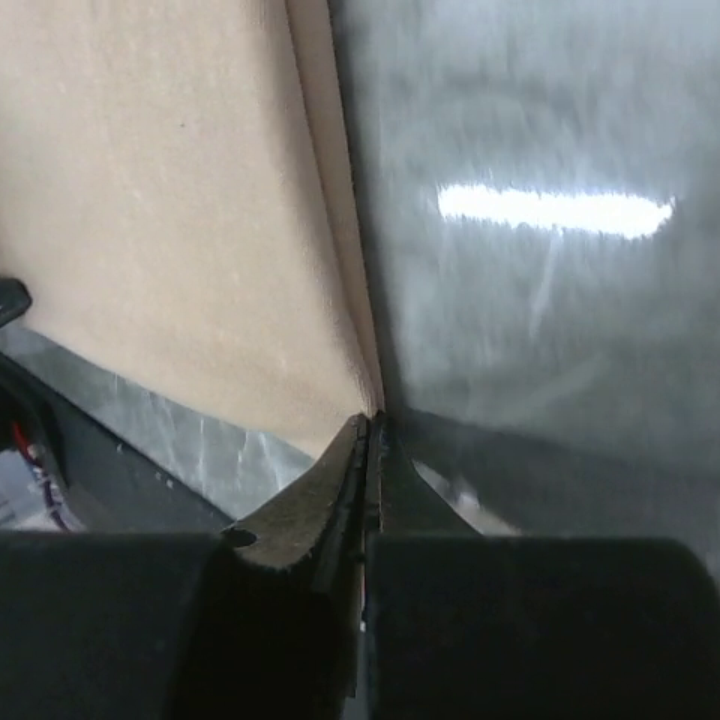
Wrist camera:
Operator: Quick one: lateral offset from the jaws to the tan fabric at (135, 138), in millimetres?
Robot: left: 69 millimetres
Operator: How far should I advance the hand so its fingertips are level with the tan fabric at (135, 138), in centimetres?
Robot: approximately 7.4 centimetres
